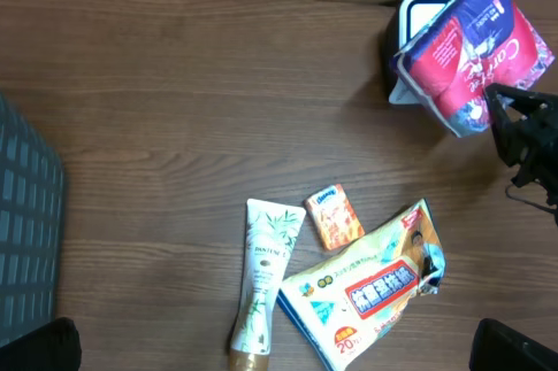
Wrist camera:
1. Can I get the width of the orange box located at [329, 207]? No need to be exact.
2 inches
2. What is the maximum extent of the orange box located at [329, 207]? No need to be exact.
3 inches
